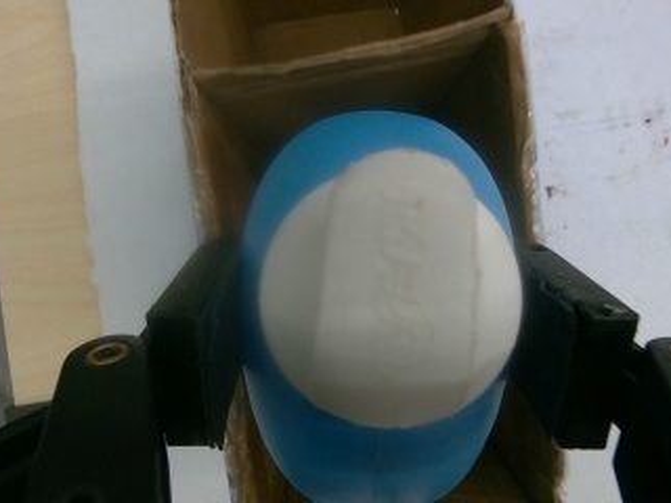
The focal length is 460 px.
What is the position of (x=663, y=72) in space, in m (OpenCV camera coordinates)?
(0.209, -0.114, 0.292)

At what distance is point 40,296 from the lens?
1.051 feet

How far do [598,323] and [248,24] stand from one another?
27.8 cm

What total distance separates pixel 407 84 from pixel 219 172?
0.238ft

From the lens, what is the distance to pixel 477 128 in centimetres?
16.1

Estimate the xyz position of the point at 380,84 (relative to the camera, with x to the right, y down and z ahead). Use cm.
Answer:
(1.5, -5.8, 15.7)

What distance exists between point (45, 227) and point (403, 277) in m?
0.33

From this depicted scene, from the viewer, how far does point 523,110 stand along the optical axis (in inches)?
5.17

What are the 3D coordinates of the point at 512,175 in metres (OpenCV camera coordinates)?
(0.053, -0.023, 0.138)

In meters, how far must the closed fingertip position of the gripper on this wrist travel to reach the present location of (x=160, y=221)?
0.23

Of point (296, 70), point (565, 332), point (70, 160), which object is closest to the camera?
point (565, 332)

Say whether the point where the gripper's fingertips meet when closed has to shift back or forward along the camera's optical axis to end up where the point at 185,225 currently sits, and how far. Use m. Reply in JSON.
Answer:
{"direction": "forward", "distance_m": 0.189}

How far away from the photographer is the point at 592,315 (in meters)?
0.07

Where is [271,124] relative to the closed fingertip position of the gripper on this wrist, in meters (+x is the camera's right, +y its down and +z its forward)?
(-0.032, -0.057, 0.064)

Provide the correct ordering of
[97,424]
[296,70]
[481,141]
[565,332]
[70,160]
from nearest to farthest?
[97,424] < [565,332] < [296,70] < [481,141] < [70,160]

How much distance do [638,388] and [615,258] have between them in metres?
0.26

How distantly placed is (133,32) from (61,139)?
3.55 inches

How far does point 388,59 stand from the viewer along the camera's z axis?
13.9 cm

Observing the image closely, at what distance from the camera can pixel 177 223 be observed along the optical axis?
11.93 inches

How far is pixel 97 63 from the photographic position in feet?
1.01

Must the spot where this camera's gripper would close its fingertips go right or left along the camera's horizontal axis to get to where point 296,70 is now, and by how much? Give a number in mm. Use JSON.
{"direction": "left", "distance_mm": 19}

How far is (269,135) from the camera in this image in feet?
0.61

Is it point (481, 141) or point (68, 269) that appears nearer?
point (481, 141)

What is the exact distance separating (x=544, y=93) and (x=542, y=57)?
2.3 cm

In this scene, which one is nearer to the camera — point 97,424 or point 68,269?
point 97,424

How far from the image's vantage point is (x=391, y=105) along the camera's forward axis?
179 millimetres
